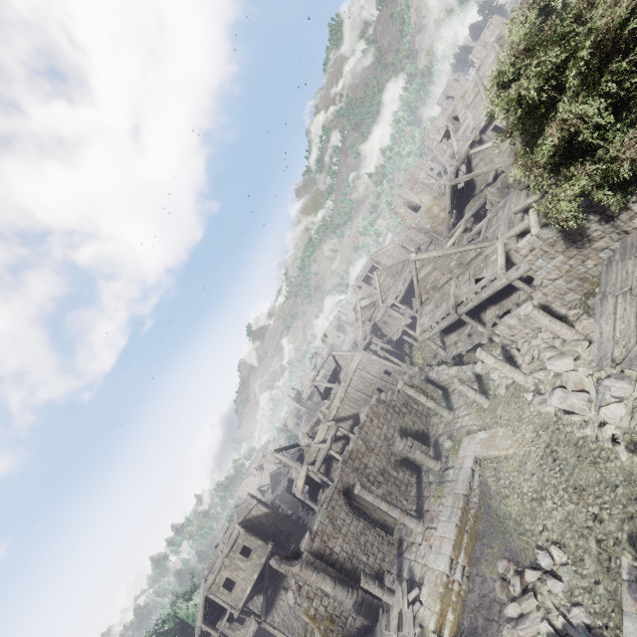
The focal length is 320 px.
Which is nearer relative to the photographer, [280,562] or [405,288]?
[280,562]

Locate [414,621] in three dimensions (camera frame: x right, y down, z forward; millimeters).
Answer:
(4036, 12735, 13383)

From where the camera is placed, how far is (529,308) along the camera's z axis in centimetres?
1209

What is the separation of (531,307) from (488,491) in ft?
28.6

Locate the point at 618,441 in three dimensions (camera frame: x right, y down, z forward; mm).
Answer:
(9024, 3697, 9578)

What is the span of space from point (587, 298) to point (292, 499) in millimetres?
73522

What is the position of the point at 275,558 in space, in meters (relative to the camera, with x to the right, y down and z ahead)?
(-2.41, 13.36, 17.70)

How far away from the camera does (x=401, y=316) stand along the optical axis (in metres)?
40.1

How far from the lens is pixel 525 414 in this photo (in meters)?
14.4

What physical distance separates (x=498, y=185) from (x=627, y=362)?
66.8 ft

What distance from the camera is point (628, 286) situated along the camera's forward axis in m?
8.44

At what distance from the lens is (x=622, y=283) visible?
8727 millimetres

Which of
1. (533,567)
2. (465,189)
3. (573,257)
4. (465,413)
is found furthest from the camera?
(465,189)

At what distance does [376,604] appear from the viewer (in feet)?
54.7

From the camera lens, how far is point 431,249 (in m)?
56.4

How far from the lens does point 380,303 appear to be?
41.2m

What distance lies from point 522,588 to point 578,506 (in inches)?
131

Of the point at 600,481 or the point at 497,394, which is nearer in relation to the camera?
the point at 600,481

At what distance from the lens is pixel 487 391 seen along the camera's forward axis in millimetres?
18688

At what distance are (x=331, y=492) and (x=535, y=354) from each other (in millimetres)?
13653

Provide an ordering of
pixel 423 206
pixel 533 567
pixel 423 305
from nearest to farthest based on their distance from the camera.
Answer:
1. pixel 533 567
2. pixel 423 305
3. pixel 423 206

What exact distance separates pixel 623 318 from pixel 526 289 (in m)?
9.73

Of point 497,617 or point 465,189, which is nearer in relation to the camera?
point 497,617
